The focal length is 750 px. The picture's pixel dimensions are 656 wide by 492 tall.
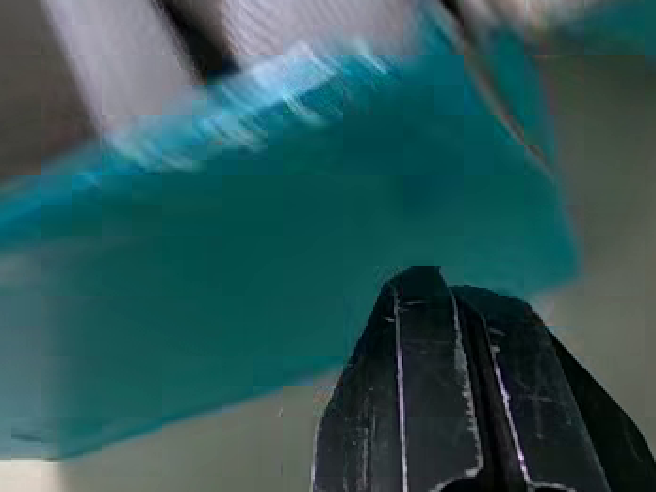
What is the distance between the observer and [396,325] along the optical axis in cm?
7.4

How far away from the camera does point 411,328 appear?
73 millimetres

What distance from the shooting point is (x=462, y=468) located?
2.35 inches

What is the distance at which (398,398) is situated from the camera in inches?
2.64

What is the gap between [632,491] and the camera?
0.06 meters

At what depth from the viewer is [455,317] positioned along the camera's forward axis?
7.5 cm

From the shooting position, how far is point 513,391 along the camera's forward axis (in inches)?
2.65

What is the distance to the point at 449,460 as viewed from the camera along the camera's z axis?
0.06m

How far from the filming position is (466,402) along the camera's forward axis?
0.07 metres
